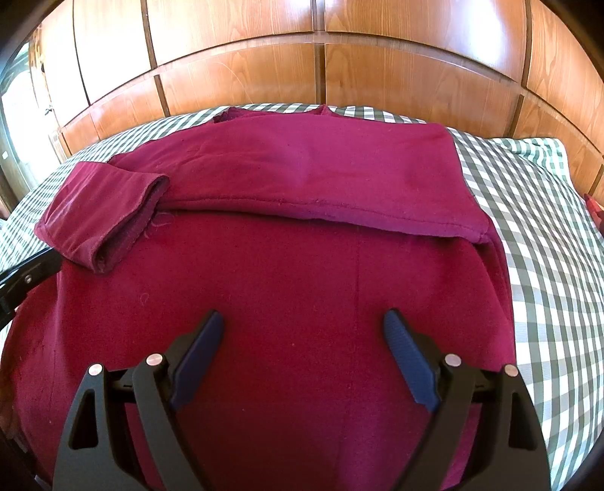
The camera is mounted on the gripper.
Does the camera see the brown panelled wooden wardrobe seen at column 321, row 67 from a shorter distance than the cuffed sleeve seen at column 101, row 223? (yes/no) no
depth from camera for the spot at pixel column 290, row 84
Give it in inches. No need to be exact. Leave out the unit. 14
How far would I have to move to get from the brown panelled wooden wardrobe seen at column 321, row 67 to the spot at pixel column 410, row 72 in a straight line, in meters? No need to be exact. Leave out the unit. 0.16
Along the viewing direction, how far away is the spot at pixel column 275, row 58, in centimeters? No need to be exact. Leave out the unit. 32
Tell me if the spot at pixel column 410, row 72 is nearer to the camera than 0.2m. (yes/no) no
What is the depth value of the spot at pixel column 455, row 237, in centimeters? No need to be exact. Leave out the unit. 12
